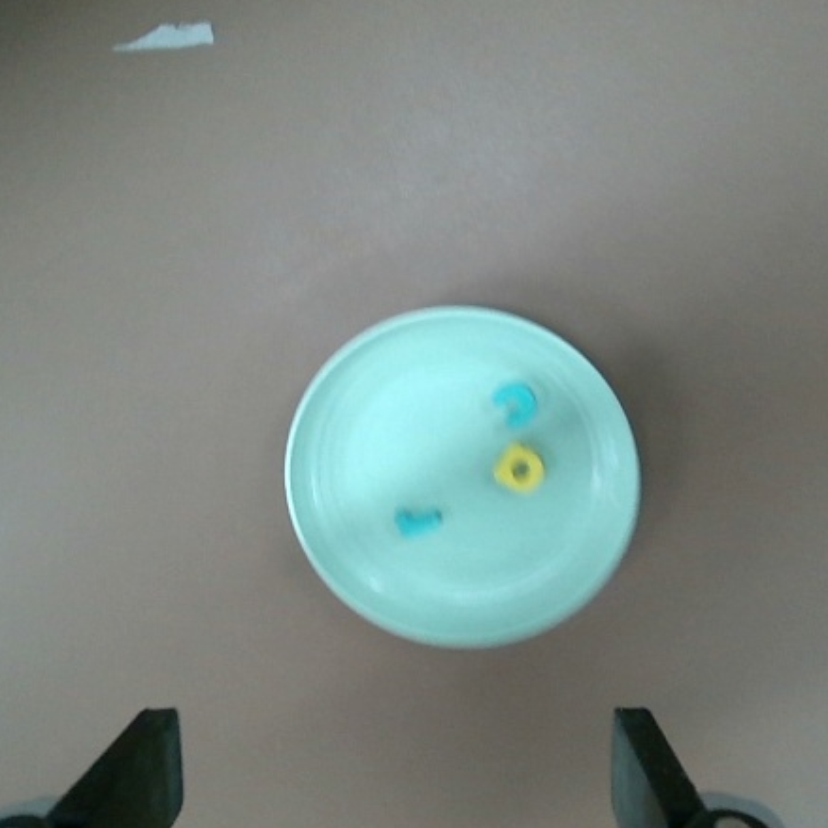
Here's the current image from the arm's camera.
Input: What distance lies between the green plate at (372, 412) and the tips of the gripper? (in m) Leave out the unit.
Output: 0.268
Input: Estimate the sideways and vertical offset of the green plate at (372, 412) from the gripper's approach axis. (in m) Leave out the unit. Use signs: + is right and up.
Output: [-0.032, 0.060]
